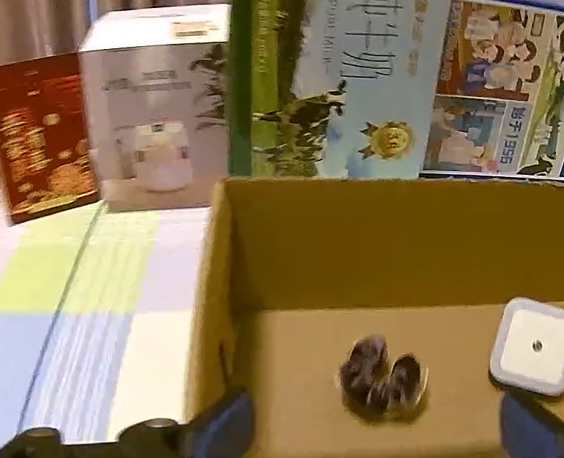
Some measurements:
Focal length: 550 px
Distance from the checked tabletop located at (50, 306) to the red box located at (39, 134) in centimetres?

My estimate is 17.4 cm.

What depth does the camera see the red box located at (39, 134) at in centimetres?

Roughly 51.2 cm.

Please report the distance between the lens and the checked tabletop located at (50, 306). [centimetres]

Somewhere near 46.1 cm.

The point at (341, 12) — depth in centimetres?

46.3 cm.

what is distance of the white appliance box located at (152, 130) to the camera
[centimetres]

51.9 cm or so.

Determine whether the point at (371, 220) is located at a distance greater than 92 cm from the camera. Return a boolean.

False

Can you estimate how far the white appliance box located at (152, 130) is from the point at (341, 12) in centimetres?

roughly 20.9 cm

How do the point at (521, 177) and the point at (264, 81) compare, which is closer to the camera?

I'd say the point at (264, 81).

